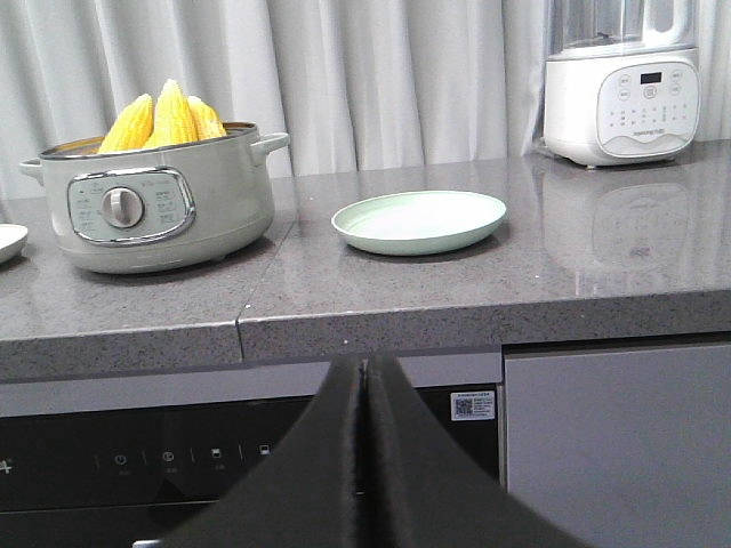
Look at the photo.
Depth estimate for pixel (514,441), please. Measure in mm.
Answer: 529 millimetres
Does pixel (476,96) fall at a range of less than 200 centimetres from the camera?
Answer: yes
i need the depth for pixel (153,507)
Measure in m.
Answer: 0.57 metres
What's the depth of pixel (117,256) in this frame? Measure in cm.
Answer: 57 centimetres
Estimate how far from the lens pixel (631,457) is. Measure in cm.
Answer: 53 centimetres
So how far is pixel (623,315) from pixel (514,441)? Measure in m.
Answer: 0.16 metres
